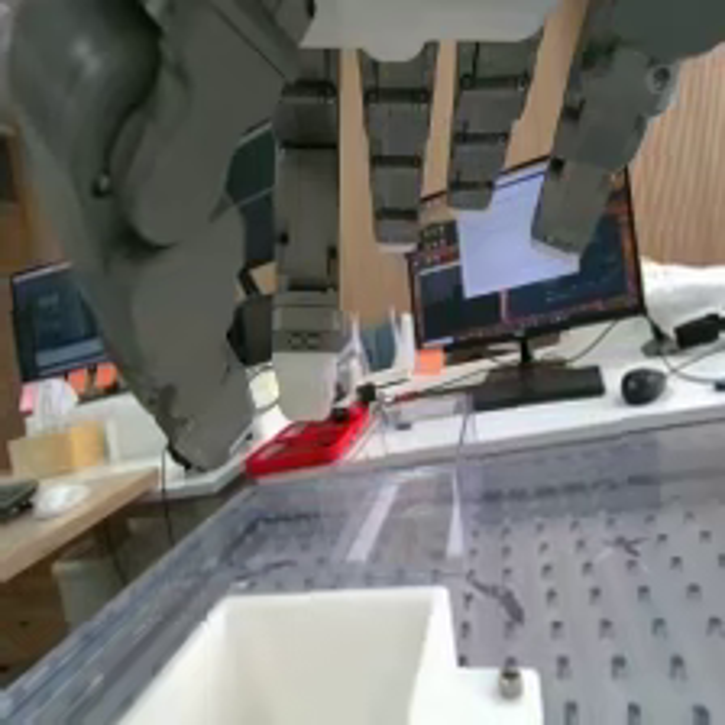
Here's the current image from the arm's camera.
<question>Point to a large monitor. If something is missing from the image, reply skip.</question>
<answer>(613,283)</answer>
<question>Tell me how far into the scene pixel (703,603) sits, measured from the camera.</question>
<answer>Along the camera's viewing axis, pixel (703,603) is 22.8 cm out.</answer>
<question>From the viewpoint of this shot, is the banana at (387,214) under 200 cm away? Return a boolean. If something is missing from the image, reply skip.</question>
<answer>skip</answer>
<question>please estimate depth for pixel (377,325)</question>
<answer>Relative to the camera, pixel (377,325) sits at a depth of 282.0 cm.</answer>
